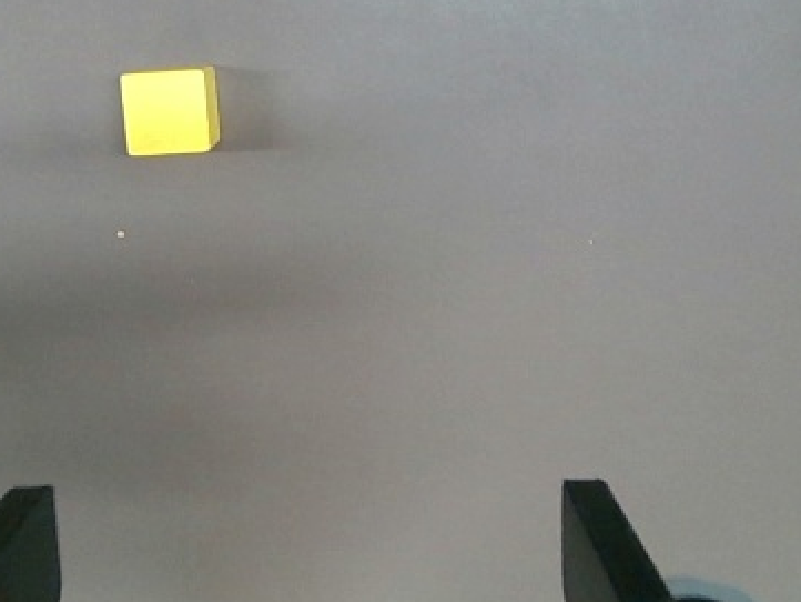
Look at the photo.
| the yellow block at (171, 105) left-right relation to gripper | Left. |
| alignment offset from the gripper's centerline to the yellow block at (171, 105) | Left 10.0 centimetres / up 6.7 centimetres. |
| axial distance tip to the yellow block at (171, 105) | 34.8 centimetres. |
